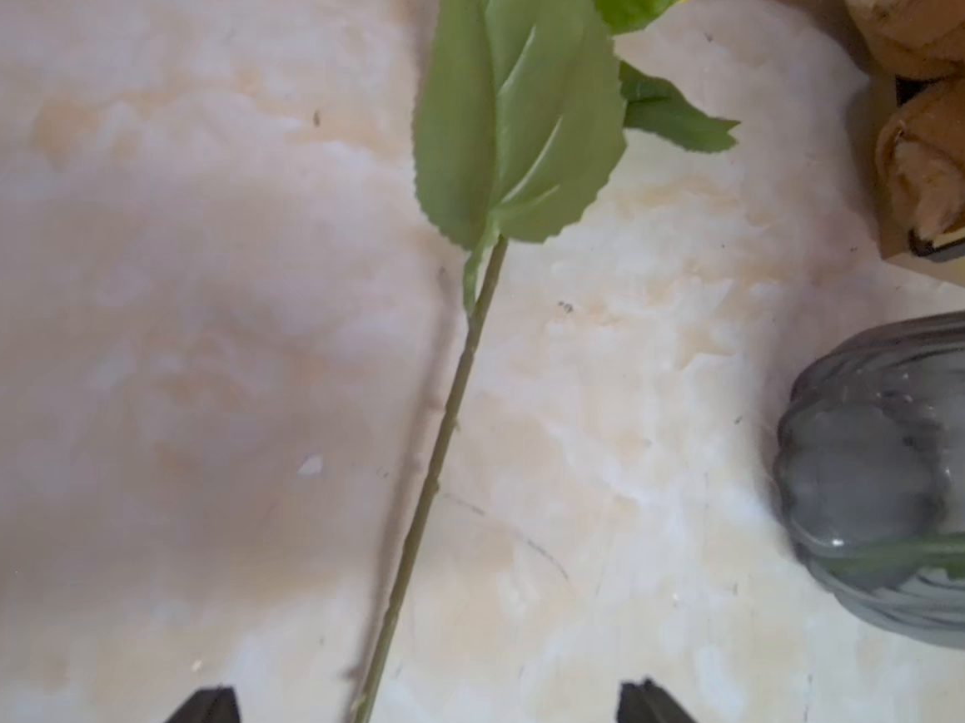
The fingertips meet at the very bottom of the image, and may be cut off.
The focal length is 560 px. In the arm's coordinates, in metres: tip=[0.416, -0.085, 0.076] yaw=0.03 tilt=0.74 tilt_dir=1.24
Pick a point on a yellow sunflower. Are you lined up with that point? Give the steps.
Yellow sunflower: at (426, 497)
Spot straight below the gripper: (354, 646)
Error right in the image ~ 0.021 m
Error up in the image ~ 0.038 m
Image right, in the arm's axes = (cos(yaw), sin(yaw)) = (cos(0.03), sin(0.03)) = (1.000, 0.030)
Image up, in the arm's axes = (-sin(yaw), cos(yaw)) = (-0.030, 1.000)
Move = error right * image right + error up * image up = 0.021 * (1.000, 0.030) + 0.038 * (-0.030, 1.000) = (0.020, 0.039) m
Target = tip + move = (0.416, -0.085) + (0.020, 0.039) = (0.436, -0.046) m
Length of the move = sqrt(0.020**2 + 0.039**2) = 0.044 m
Lined up (within 0.02 m)? 0.044 >= 0.02, so no
